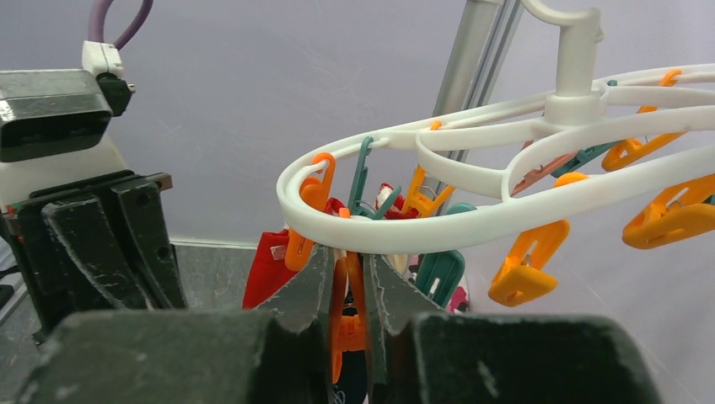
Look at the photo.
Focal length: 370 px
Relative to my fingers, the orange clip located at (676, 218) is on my right.
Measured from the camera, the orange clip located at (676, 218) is 14.4cm away.
